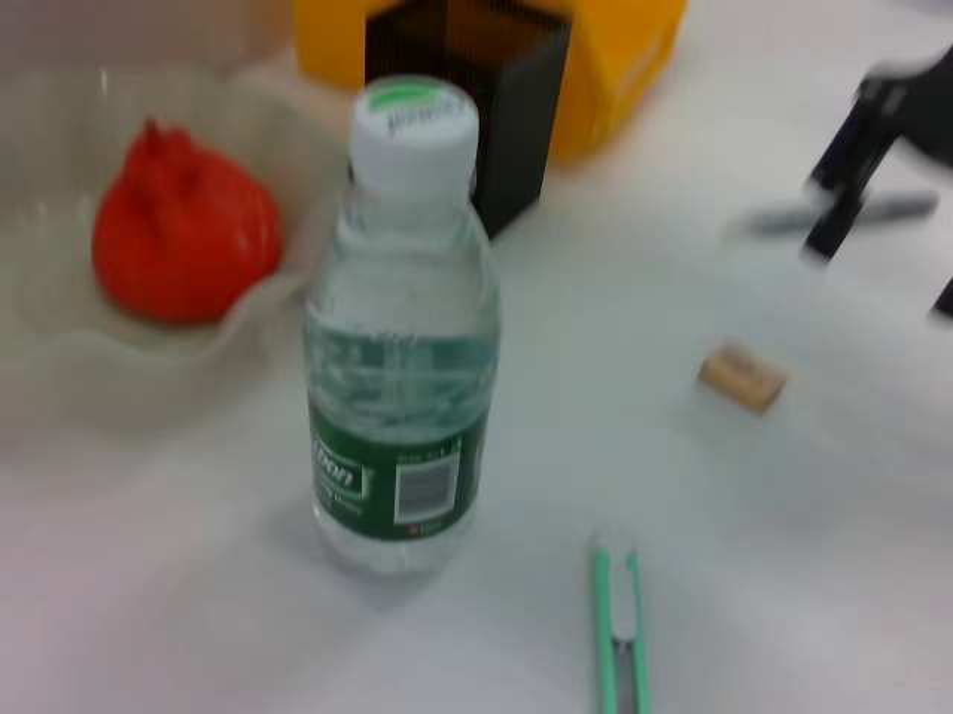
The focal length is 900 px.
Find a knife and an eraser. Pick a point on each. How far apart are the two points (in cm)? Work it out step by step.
Knife: at (618, 626), depth: about 31.4 cm
Eraser: at (743, 377), depth: about 39.7 cm
Difference across the image: about 10.9 cm
Depth difference = 39.7 - 31.4 = 8.3 cm
Straight-line distance = sqrt(difference across the image^2 + depth difference^2) = sqrt(10.9^2 + 8.3^2) = 13.7 cm
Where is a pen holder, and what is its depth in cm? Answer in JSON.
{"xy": [492, 89], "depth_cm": 39.3}
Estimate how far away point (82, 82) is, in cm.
44.4
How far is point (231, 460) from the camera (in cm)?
35.6
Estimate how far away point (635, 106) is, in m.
0.562
